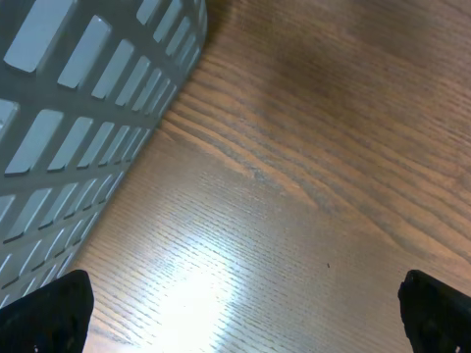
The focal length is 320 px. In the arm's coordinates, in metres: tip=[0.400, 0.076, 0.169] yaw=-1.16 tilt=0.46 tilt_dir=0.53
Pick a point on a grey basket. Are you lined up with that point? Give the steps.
Grey basket: at (58, 73)
Going straight down, the gripper lands at: (253, 215)
Error right in the image ≈ -0.061 m
Error up in the image ≈ 0.067 m
Image right, in the arm's axes = (cos(yaw), sin(yaw)) = (cos(-1.16), sin(-1.16)) = (0.399, -0.917)
Image up, in the arm's axes = (-sin(yaw), cos(yaw)) = (0.917, 0.399)
Move = error right · image right + error up · image up = -0.061 · (0.399, -0.917) + 0.067 · (0.917, 0.399) = (0.037, 0.083) m
Goal = tip + move = (0.400, 0.076) + (0.037, 0.083) = (0.437, 0.159) m
Length of the move = √(0.037² + 0.083²) = 0.091 m
Lined up (within 0.02 m)? 0.091 ≥ 0.02, so no
